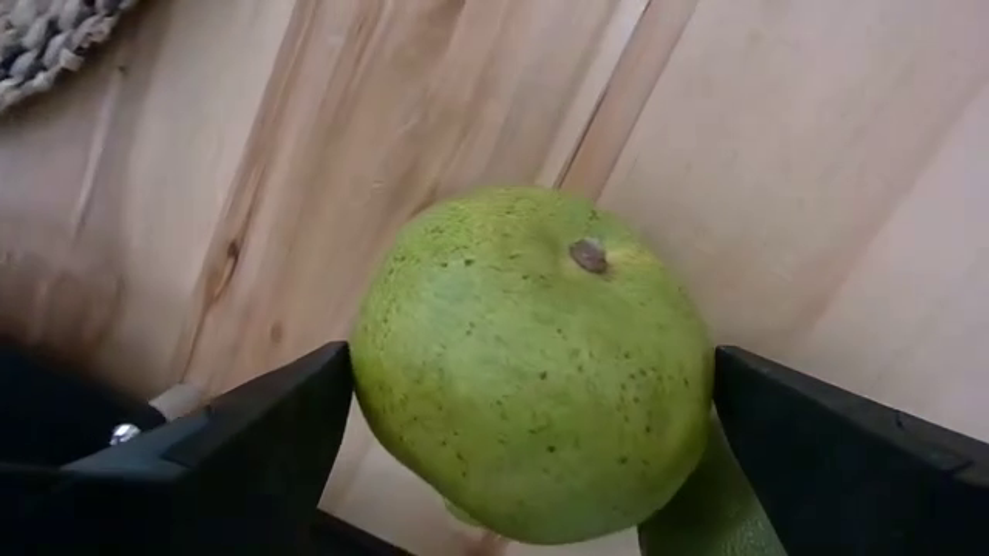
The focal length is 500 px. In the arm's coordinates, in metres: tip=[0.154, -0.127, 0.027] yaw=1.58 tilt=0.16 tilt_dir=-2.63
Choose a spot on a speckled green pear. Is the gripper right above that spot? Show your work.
Speckled green pear: pixel (526, 340)
Going straight down, the gripper lands at: (543, 369)
Error right in the picture ≈ -0.004 m
Error up in the picture ≈ 0.015 m
Picture right, in the arm's axes = (cos(yaw), sin(yaw)) = (cos(1.58), sin(1.58)) = (-0.009, 1.000)
Picture up, in the arm's axes = (-sin(yaw), cos(yaw)) = (-1.000, -0.009)
Move = error right · picture right + error up · picture up = -0.004 · (-0.009, 1.000) + 0.015 · (-1.000, -0.009) = (-0.015, -0.004) m
Goal = tip + move = (0.154, -0.127) + (-0.015, -0.004) = (0.139, -0.131) m
Length of the move = √((-0.015)² + (-0.004)²) = 0.016 m
Lined up (within 0.02 m)? 0.016 < 0.02, so yes
